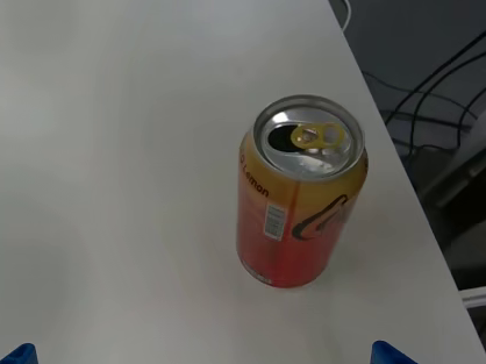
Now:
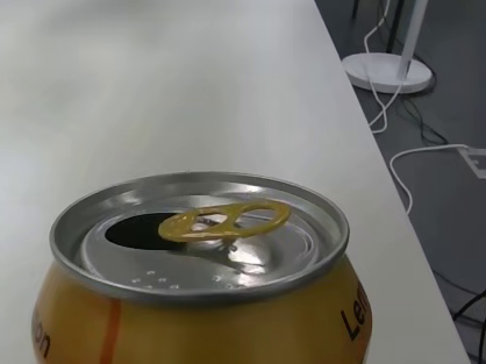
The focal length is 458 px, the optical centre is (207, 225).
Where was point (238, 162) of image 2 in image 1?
[227, 31]
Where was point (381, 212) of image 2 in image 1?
[336, 56]
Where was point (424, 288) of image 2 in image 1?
[367, 108]
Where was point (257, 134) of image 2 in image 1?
[234, 2]
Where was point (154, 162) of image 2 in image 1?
[164, 42]
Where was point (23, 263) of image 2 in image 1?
[110, 138]
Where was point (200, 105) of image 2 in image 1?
out of view
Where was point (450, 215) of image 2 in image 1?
[385, 18]
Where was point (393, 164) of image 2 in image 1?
out of view
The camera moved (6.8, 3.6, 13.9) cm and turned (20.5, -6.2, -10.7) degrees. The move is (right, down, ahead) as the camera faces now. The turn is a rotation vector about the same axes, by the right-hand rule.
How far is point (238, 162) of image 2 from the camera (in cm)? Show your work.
Match in image 1: (227, 31)
Lens distortion: small
Without the rotation = (227, 31) rotated by (-20.5, 6.2, 10.7) degrees = (293, 214)
Parallax in x = 293 − 238 = 55 px
Pixels from centre = 293 − 207 = 86 px
Depth = (focal length × move right − pixels from centre × move ahead) / parallax = (458 × 6.8 − 86 × 13.9) / 55 = (3114.4 − 1195.4) / 55 = 1919 / 55 = 34.9 cm
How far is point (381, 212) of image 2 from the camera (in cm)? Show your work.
Match in image 1: (336, 56)
Lens distortion: small
Without the rotation = (336, 56) rotated by (-20.5, 6.2, 10.7) degrees = (397, 254)
Parallax in y = 254 − 212 = 42 px
Pixels from centre = 254 − 225 = 29 px
Depth = (focal length × move down − pixels from centre × move ahead) / parallax = (458 × 3.6 − 29 × 13.9) / 42 = (1648.8 − 403.1) / 42 = 1245.7 / 42 = 29.7 cm
